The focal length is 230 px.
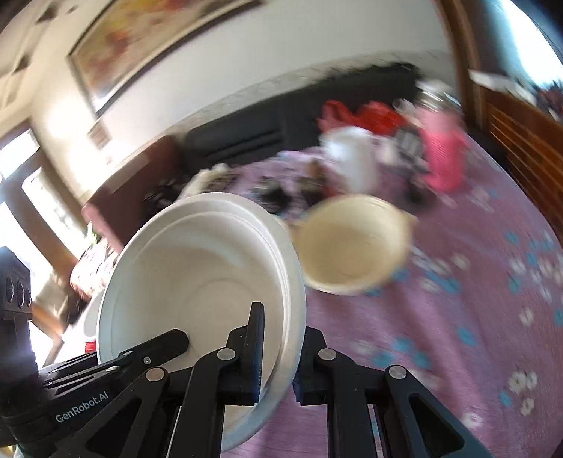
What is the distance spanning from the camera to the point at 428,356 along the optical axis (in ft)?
0.56

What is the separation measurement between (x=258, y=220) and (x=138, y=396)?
0.312ft

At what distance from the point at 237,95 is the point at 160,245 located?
1728 millimetres

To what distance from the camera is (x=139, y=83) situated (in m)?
1.45

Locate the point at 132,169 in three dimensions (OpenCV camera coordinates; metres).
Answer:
(-1.021, -0.437, 1.317)

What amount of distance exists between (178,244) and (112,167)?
2.77 metres

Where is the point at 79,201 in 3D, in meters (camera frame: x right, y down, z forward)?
(-2.950, -0.495, 2.394)

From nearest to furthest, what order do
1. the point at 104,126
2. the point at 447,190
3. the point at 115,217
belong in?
the point at 447,190 → the point at 115,217 → the point at 104,126

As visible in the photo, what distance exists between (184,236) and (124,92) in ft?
7.58

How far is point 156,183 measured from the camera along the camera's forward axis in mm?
1503

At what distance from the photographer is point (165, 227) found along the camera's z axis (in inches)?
6.09

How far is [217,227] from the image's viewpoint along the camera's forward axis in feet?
0.49

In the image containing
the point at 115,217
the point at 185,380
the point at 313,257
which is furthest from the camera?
the point at 115,217

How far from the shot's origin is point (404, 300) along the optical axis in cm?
23.1

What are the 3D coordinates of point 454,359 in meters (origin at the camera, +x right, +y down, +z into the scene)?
(0.178, 0.125, 0.154)

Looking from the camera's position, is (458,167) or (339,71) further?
(339,71)

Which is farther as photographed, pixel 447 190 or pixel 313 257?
pixel 447 190

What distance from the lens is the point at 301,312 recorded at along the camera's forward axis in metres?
0.08

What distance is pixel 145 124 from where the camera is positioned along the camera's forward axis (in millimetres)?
1728

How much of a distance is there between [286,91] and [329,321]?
163.9 cm

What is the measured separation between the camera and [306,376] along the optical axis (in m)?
0.07

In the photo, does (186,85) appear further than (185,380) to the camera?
Yes

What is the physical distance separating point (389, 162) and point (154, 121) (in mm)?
2045
